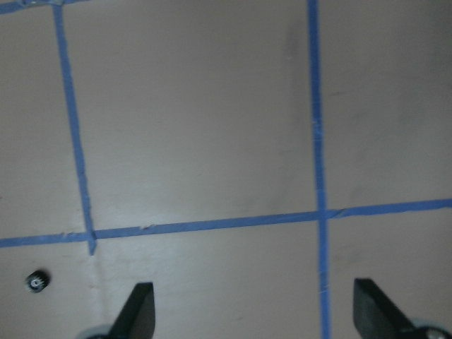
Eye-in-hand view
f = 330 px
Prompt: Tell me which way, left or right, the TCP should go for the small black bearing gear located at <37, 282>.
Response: The small black bearing gear located at <37, 282>? left.

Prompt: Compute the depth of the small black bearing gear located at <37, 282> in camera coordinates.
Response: Estimated at 36.1 centimeters.

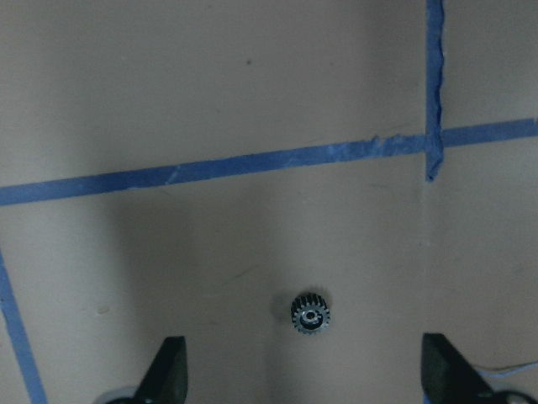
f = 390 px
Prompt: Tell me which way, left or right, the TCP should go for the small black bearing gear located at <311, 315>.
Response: The small black bearing gear located at <311, 315>? right.

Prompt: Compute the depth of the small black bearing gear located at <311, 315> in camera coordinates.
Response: Estimated at 22.5 centimeters.

